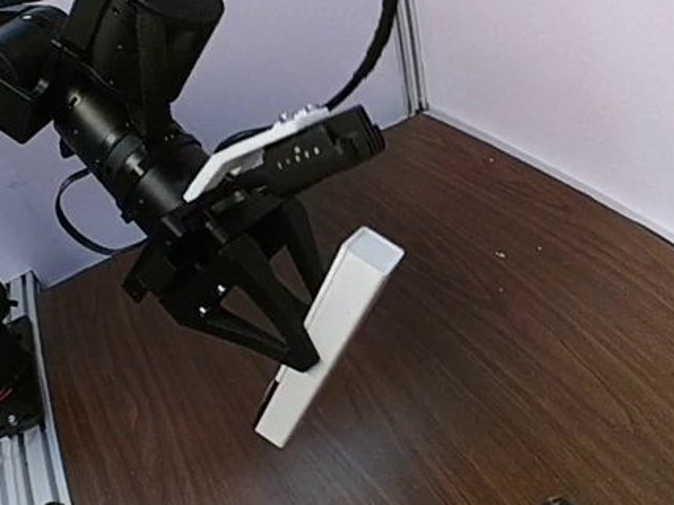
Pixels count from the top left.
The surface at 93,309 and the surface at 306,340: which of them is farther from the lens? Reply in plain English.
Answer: Of the surface at 93,309 and the surface at 306,340, the more remote from the camera is the surface at 93,309.
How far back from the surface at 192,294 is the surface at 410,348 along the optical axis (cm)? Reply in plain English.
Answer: The distance from the camera to the surface at 410,348 exceeds that to the surface at 192,294 by 25.3cm.
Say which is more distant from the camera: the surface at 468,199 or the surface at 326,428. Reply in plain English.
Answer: For the surface at 468,199 versus the surface at 326,428, the deeper object is the surface at 468,199.
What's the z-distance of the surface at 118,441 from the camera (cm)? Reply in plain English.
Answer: In camera coordinates, the surface at 118,441 has a depth of 47.6cm.
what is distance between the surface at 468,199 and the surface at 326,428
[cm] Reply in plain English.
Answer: The distance from the surface at 468,199 to the surface at 326,428 is 37.3cm.
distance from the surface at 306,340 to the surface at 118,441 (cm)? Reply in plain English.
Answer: The straight-line distance between the surface at 306,340 and the surface at 118,441 is 32.1cm.
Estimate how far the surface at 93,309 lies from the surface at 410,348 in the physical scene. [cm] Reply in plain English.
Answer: The distance of the surface at 410,348 from the surface at 93,309 is about 40.7cm.
